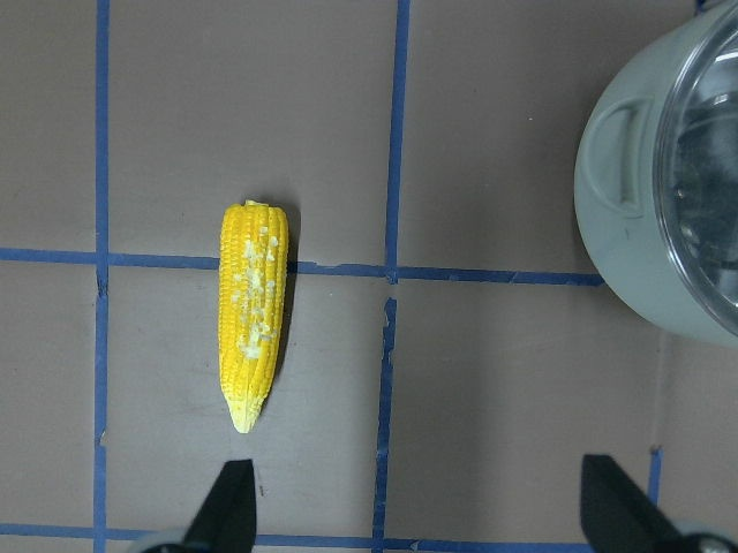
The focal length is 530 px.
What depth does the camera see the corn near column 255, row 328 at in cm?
approximately 40 centimetres
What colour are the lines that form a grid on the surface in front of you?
Blue
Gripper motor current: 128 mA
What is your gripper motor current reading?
My gripper motor current reads 128 mA.
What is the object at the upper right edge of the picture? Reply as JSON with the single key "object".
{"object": "pot with a glass lid"}
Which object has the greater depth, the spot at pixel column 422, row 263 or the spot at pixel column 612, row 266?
the spot at pixel column 422, row 263
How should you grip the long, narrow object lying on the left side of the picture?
Gently, across its narrow middle
